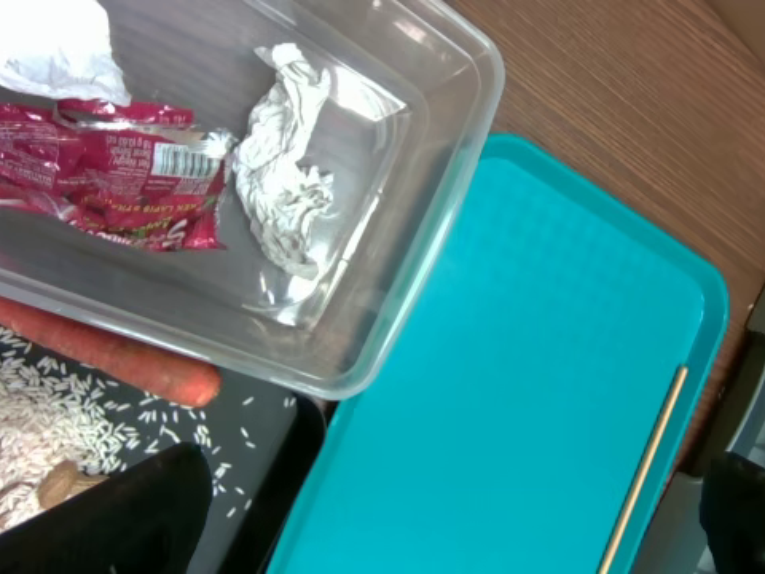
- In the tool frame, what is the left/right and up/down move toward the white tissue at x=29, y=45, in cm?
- Left by 19.5cm, then up by 6.9cm.
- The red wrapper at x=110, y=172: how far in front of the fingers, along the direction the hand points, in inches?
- ~7.3in.
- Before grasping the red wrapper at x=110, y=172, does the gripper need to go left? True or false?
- True.
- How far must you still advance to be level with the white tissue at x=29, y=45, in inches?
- ~7.4in.
